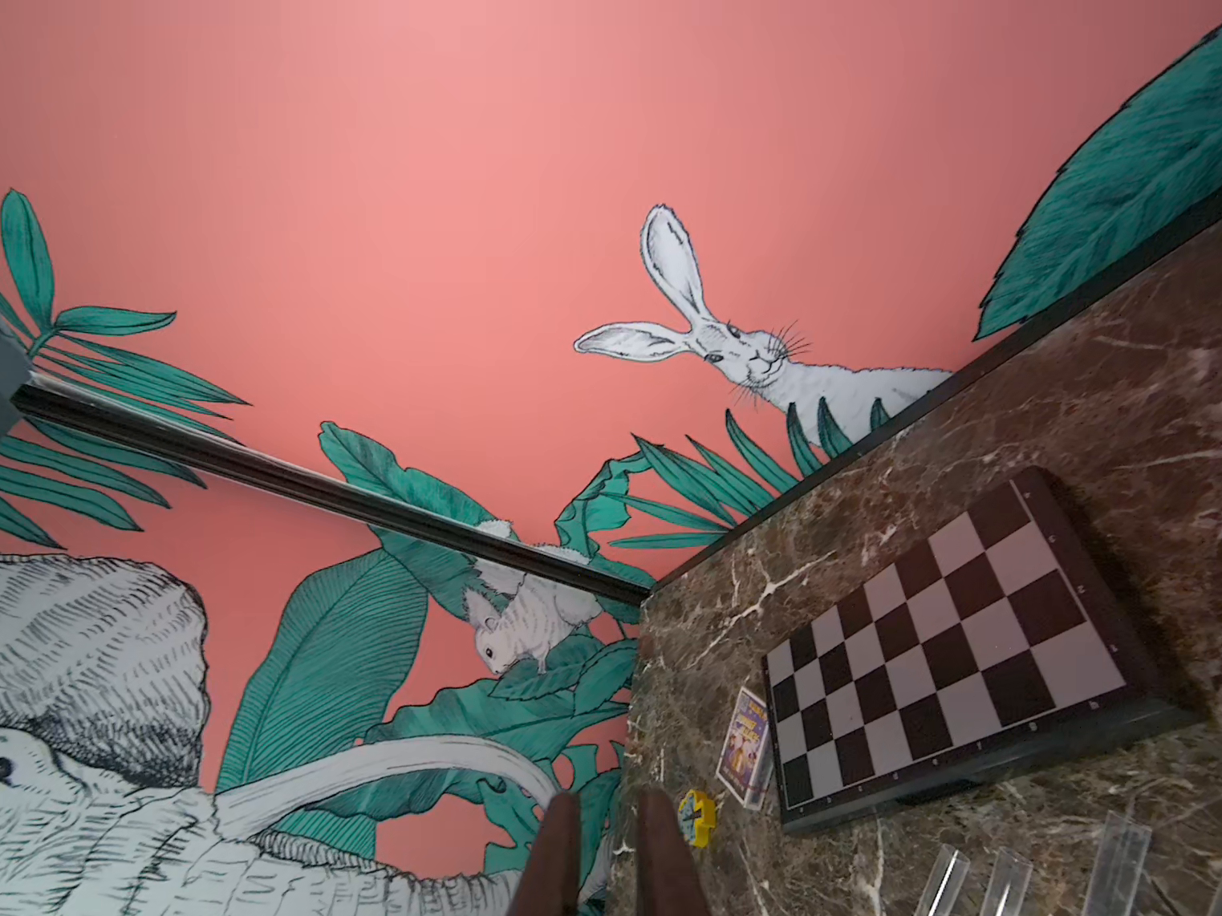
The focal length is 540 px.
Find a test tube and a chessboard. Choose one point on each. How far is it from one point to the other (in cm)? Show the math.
Test tube: pixel (948, 873), depth ≈ 33.4 cm
Chessboard: pixel (976, 670), depth ≈ 32.7 cm
Offset across the image ≈ 12.1 cm
Depth offset = 33.4 - 32.7 = 0.7 cm
Straight-line distance = √(offset across the image² + depth offset²) = √(12.1² + 0.7²) = 12.1 cm
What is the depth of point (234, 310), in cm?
58.9
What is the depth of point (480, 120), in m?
0.38
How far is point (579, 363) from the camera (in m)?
0.56
